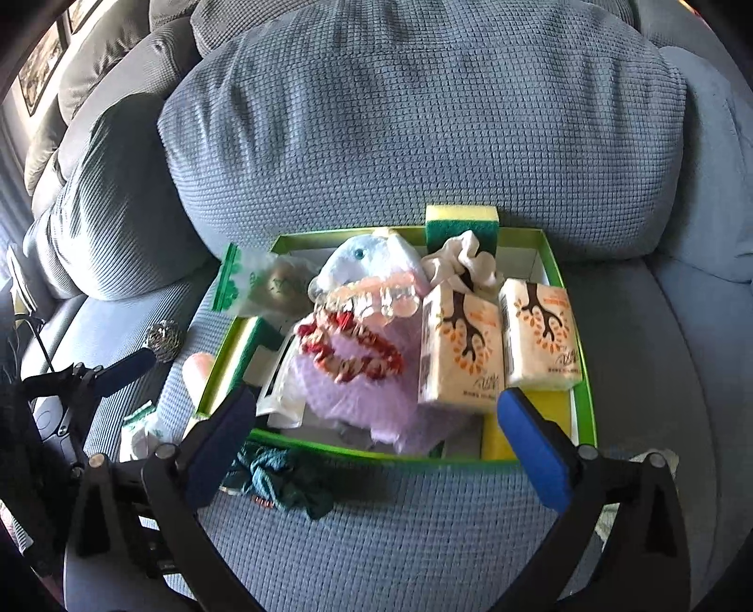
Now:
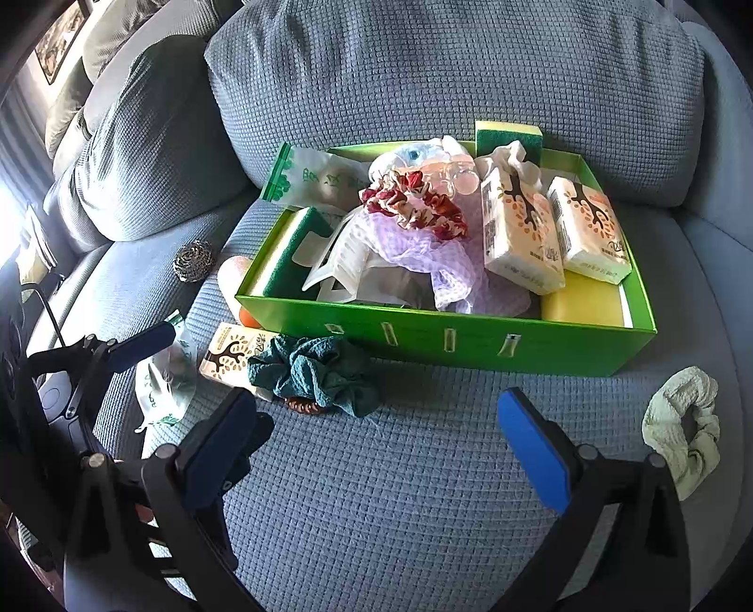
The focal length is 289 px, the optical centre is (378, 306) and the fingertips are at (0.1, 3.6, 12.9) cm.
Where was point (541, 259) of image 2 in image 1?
[476, 395]
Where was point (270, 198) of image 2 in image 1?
[220, 308]
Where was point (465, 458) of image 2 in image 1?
[410, 550]
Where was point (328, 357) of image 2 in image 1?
[283, 470]
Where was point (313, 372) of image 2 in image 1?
[270, 486]
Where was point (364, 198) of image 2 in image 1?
[300, 333]
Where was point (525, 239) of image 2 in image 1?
[461, 377]
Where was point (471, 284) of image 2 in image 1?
[404, 425]
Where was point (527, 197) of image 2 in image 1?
[471, 318]
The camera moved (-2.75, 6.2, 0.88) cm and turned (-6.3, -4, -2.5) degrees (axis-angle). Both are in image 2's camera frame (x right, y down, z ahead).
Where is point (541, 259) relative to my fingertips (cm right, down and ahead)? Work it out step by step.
Same point in image 1: (476, 395)
Lens distortion: too large to triangulate
Depth ≈ 14.2 cm
Right of the camera ≈ 9.1 cm
Down from the camera ≈ -2.7 cm
From the fingertips = (right, down, depth) - fingertips = (9.1, -2.7, 14.2) - (0.1, 3.6, 12.9) = (9.0, -6.3, 1.3) cm
Between the fingers? no
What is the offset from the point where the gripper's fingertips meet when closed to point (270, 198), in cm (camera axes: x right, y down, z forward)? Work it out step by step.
Same point in image 1: (220, 308)
Lens distortion: too large to triangulate
Depth ≈ 21.9 cm
Right of the camera ≈ -9.0 cm
Down from the camera ≈ -9.1 cm
From the fingertips = (right, down, depth) - fingertips = (-9.0, -9.1, 21.9) - (0.1, 3.6, 12.9) = (-9.1, -12.7, 9.0) cm
Between the fingers? no
